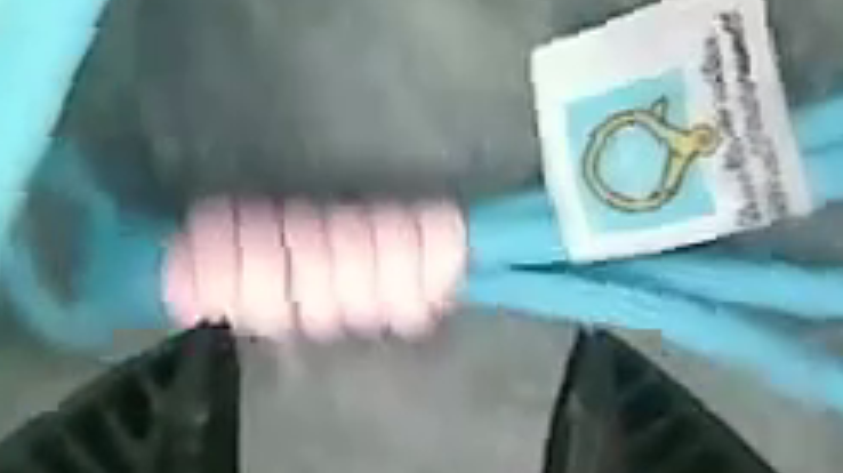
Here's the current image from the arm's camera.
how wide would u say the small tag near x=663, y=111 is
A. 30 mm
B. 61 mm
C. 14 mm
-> A.
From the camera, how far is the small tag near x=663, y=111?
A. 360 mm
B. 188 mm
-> B.
